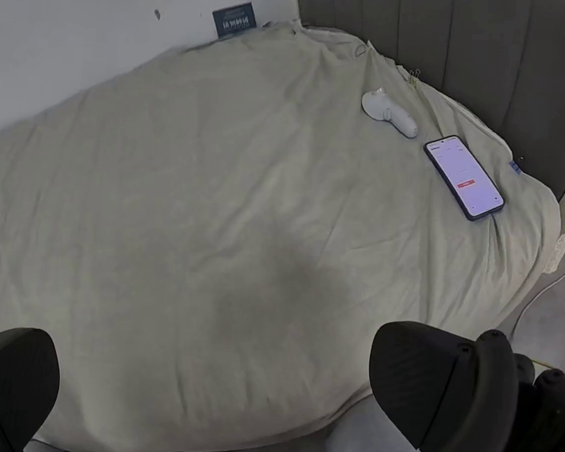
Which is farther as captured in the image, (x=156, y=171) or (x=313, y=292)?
(x=156, y=171)

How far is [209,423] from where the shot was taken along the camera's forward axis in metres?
0.256

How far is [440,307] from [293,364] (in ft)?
0.610

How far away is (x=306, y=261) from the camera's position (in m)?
0.363

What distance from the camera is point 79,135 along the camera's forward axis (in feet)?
1.954

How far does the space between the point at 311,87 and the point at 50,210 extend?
62.1cm

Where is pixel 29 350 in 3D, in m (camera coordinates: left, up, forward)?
(0.071, -0.042, 0.055)

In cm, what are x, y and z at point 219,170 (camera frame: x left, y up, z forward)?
(10.5, 9.4, 46.1)

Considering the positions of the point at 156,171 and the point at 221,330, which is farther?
the point at 156,171

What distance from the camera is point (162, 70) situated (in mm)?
789

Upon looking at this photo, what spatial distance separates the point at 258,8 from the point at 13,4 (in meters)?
1.062

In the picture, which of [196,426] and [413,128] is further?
[413,128]

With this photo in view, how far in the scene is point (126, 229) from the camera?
1.319 ft

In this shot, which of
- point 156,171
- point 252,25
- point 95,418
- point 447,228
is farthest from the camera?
point 252,25

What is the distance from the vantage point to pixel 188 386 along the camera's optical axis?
27.8 cm

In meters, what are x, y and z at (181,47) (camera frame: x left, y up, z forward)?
(0.396, 0.750, 0.966)

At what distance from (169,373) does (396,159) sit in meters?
0.452

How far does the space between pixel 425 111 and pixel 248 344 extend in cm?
51.6

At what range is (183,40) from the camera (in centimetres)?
94.9

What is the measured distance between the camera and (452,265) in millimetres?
335

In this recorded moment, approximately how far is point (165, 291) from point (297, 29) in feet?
2.997

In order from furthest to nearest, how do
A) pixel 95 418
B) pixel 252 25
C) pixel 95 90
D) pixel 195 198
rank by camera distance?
pixel 252 25, pixel 95 90, pixel 195 198, pixel 95 418

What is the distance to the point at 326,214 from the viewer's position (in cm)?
39.9
